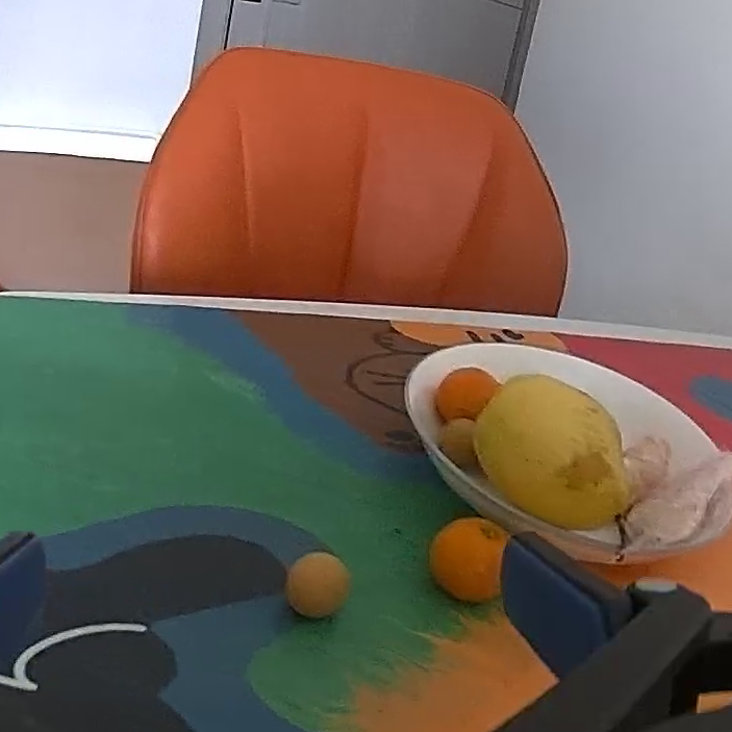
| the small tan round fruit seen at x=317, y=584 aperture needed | 2.7 cm |
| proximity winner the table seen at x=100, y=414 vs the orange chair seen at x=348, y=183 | the table |
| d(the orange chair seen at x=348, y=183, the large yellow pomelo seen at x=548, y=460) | 57.3 cm |
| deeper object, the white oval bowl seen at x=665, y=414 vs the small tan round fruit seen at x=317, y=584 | the white oval bowl |
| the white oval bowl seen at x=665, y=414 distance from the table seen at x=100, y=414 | 35.0 cm |
